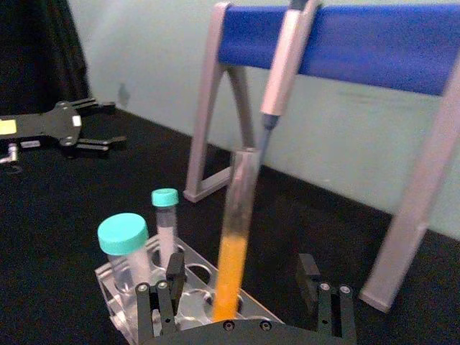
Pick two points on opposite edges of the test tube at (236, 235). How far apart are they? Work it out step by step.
Real size ≈ 1.8 cm
Opposite edges: (222, 233), (247, 237)
Apparent size = √((247 - 222)² + (237 - 233)²) = 25 px
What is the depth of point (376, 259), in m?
0.34
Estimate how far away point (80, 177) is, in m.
0.50
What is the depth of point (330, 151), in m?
0.45
